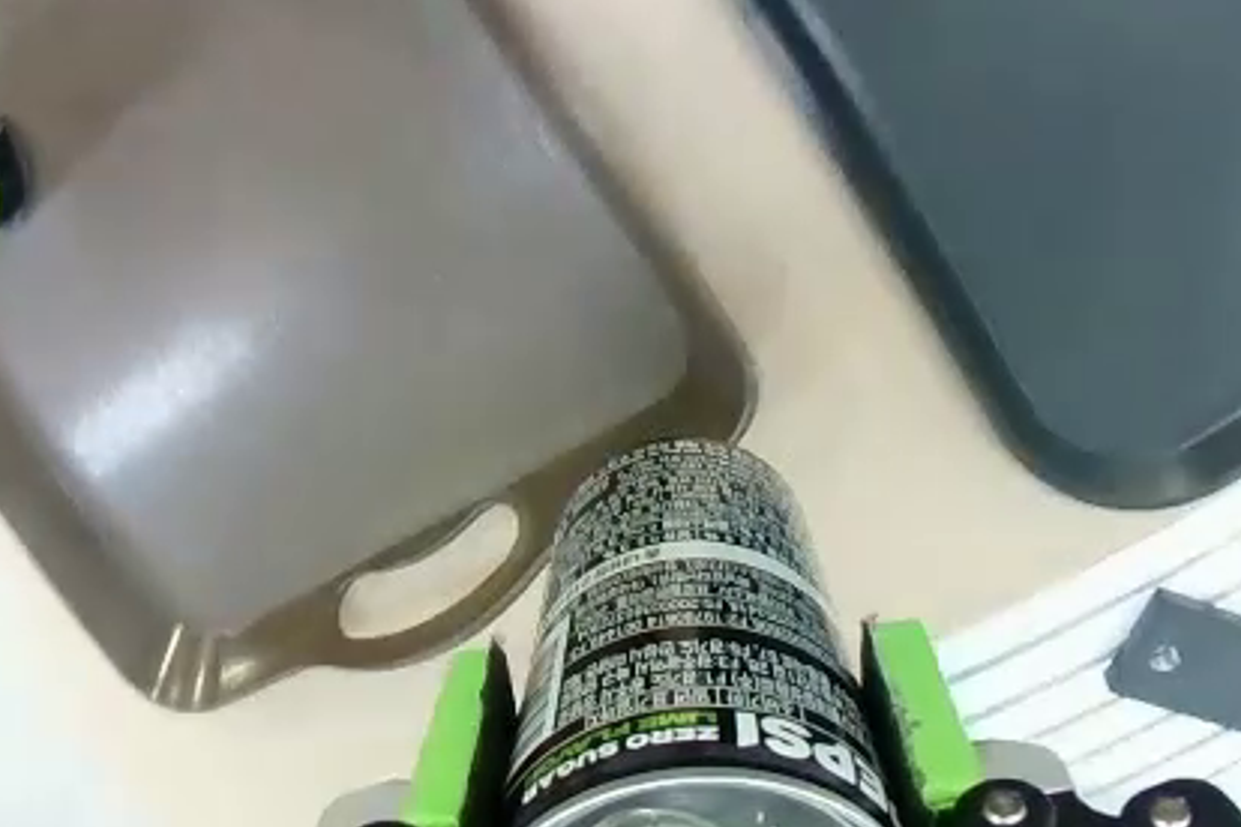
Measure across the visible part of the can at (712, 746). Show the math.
True span ≈ 4.2 cm
Opposite edges: (514, 746), (873, 746)
Span in pixels = 873 - 514 = 359 px
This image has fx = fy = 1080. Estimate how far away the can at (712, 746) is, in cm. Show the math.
Distance from the camera = focal length · true span / span in pixels = 1080 · 4.2 / 359 = 12.6 cm
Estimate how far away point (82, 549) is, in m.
0.40
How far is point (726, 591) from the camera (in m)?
0.13
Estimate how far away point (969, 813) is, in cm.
10.0
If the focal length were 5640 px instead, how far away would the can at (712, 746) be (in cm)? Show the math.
Distance from the camera = focal length · true span / span in pixels = 5640 · 4.2 / 359 = 66.0 cm
